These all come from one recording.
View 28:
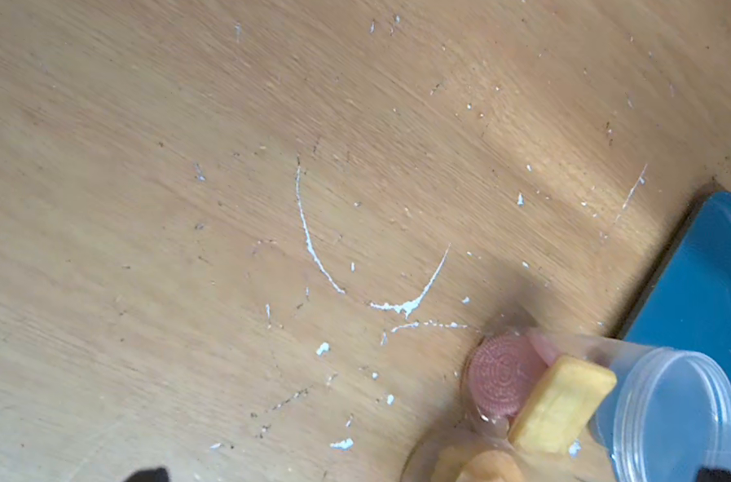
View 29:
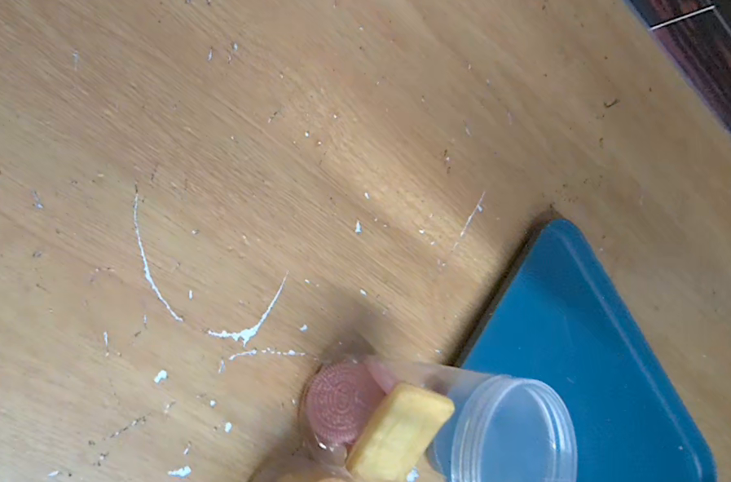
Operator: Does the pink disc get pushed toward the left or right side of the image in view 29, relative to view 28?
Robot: left
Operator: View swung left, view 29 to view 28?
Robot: yes
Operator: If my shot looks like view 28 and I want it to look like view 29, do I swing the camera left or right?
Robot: right
